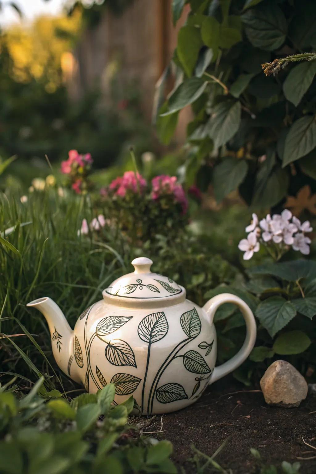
Input: Could you tell me how far apart the stone located at (283,385) and the teapot handle located at (248,334) really are?
Output: approximately 2.6 in
Input: Could you tell me how far apart the ceramic teapot located at (144,340) and the teapot lid located at (143,283) really are?
Output: approximately 2.5 in
Input: Could you tell me how far apart the point at (146,302) and the teapot spout located at (58,334) really are?
Output: approximately 4.5 in
Input: Could you tell me how far apart the point at (108,253) and the point at (221,103) really are?
Output: approximately 10.0 in
Input: delta depth the point at (221,103) vs the ceramic teapot located at (144,340)?
Output: approximately 8.3 in
Input: Is the teapot handle more remote from the camera than the point at (108,253)? True or false?
Output: false
Input: Find the distance between the teapot lid and the camera.
Output: approximately 27.8 in
Input: Estimate the distance between the camera and the teapot spout.
Output: approximately 28.8 in
